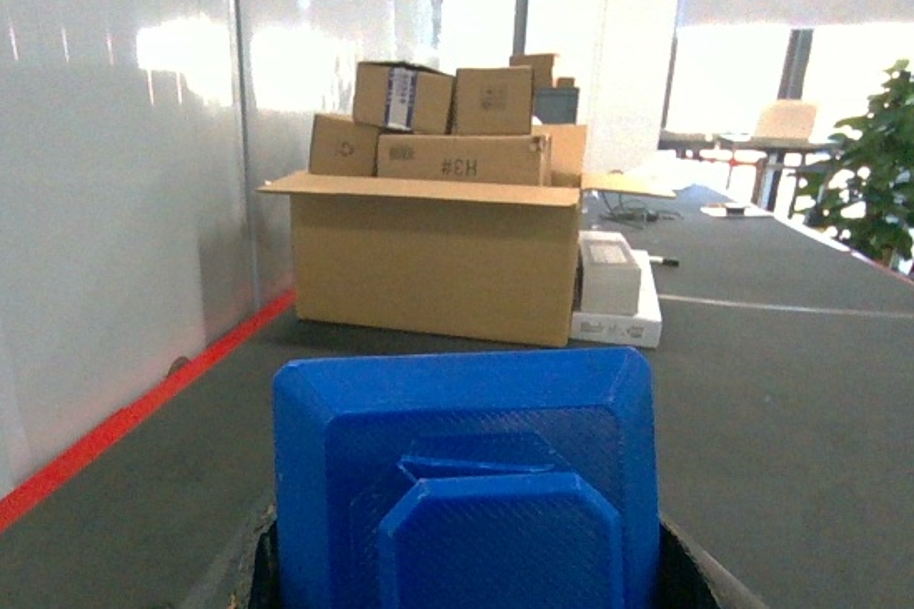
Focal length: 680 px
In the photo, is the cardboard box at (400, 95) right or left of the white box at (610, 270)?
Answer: Left
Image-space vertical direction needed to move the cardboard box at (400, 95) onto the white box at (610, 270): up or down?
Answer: Down
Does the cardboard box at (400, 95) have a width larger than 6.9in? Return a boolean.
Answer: False
